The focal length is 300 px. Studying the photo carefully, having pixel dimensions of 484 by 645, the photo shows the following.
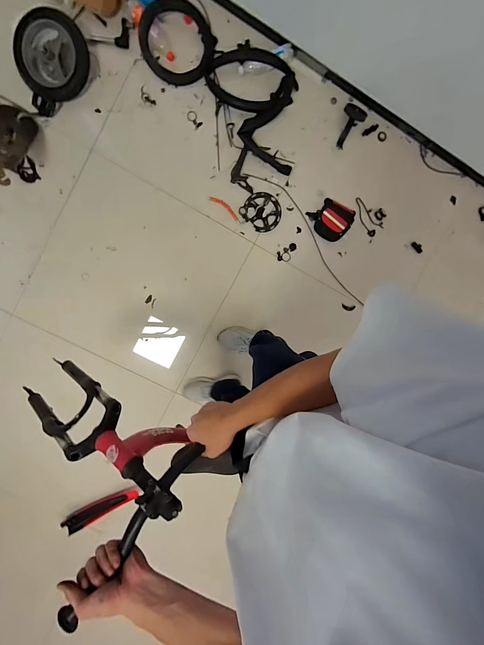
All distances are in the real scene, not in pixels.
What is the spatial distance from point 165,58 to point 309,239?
966mm

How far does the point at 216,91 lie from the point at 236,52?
0.556 ft

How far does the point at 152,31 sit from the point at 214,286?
104.7 centimetres

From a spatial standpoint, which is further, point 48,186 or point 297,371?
point 48,186

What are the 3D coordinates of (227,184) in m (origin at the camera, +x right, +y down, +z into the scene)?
(-0.065, -0.613, 1.311)

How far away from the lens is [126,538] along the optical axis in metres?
0.460

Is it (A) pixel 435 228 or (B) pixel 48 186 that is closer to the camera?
(B) pixel 48 186

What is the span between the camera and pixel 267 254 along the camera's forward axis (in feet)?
4.500

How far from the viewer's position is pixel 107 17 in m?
1.183

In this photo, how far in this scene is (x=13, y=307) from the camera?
131.3cm

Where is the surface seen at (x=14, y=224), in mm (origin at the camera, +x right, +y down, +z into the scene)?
(-983, -426, 1278)

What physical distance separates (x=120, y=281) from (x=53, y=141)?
630 mm

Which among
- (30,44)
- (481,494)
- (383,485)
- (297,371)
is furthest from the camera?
(30,44)

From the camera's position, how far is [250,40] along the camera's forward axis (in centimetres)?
122.5

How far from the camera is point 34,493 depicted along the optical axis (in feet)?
4.930

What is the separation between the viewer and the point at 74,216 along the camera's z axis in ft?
4.236

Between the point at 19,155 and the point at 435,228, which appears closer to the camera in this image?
the point at 19,155

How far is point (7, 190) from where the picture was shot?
1240mm

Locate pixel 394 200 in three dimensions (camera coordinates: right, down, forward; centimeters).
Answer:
(71.4, -57.2, 138.6)

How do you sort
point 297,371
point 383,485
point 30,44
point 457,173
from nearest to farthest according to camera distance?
point 383,485, point 297,371, point 30,44, point 457,173

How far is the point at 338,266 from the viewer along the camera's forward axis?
1421 millimetres

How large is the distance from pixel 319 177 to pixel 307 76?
1.372 ft

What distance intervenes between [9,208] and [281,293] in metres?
1.225
